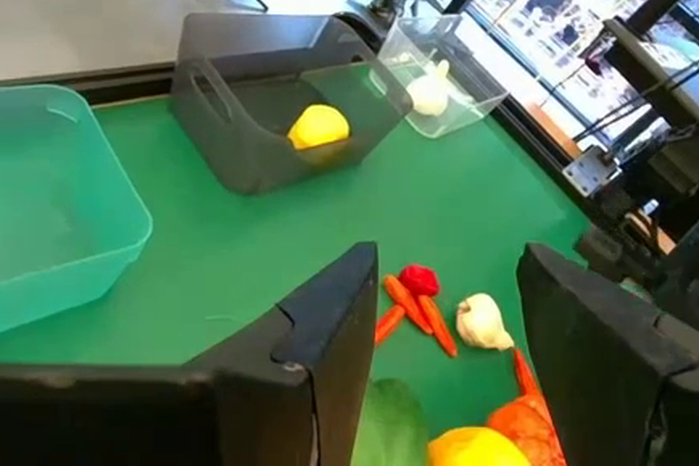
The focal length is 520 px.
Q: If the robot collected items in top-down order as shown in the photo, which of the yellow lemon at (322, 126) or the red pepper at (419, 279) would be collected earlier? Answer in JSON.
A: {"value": "the yellow lemon"}
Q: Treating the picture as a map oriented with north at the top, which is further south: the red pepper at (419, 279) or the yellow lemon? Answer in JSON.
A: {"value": "the red pepper"}
